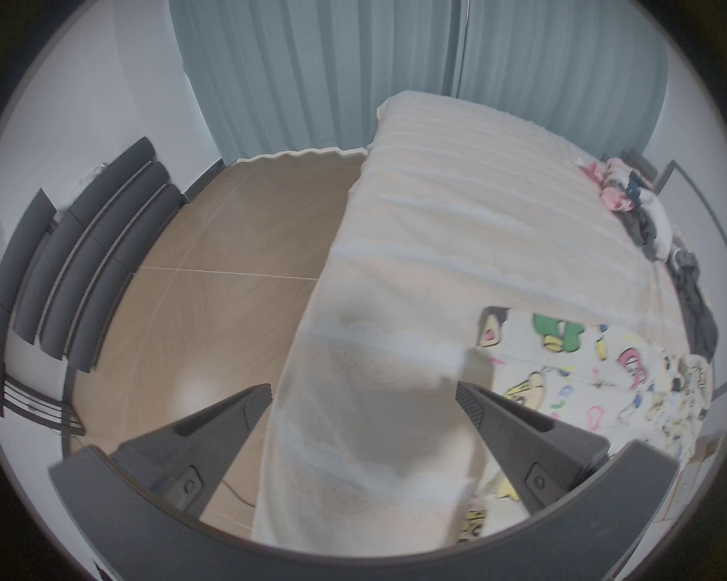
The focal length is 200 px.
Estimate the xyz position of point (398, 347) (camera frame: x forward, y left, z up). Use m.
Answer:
(0.120, -0.023, -0.036)

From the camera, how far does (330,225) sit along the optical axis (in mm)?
805

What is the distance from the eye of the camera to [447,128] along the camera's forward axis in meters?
0.34

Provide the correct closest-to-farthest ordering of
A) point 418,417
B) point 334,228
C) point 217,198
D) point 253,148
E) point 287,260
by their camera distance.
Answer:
point 418,417 → point 287,260 → point 334,228 → point 217,198 → point 253,148

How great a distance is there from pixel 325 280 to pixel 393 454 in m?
0.14

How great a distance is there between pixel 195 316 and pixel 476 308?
0.86m

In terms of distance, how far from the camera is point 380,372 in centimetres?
11.3

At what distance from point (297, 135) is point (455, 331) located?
5.134ft

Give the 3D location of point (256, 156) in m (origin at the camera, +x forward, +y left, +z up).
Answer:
(1.254, 0.838, 1.064)

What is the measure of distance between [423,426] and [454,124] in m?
0.58

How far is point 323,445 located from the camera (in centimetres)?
9.4

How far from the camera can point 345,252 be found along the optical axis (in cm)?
17.6

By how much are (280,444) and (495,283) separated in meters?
0.20

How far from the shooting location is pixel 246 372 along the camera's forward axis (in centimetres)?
50.6

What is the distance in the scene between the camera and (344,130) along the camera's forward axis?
3.485 feet

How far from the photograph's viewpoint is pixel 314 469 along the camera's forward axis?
0.09 metres

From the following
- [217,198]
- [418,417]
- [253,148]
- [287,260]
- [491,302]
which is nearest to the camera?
[418,417]

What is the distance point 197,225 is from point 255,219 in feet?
1.39

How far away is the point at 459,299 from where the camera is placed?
13.6cm

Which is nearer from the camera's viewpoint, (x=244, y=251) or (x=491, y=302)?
(x=491, y=302)

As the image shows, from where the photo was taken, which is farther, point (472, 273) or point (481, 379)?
point (472, 273)

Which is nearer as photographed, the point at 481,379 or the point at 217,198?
the point at 481,379

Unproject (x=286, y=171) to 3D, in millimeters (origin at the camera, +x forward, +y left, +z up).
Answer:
(1107, 497, 772)
